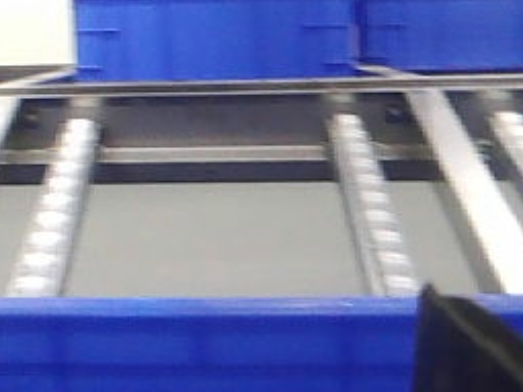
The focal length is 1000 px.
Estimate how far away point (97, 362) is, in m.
0.48
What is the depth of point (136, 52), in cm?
143.6
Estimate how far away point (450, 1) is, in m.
1.62
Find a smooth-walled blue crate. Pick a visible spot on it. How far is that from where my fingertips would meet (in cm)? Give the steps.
Where the fingertips would meet: at (153, 380), depth ≈ 11.7 cm
Smooth-walled blue crate: at (255, 25), depth ≈ 141.3 cm
Forward = object depth - fingertip depth = 141.3 - 11.7 = 129.6 cm
Right of the fingertips ≈ 15.1 cm
Down from the fingertips ≈ -14.8 cm
Distance = √(forward² + right² + down²) = √(129.6² + 15.1² + (-14.8)²) = 131.3 cm
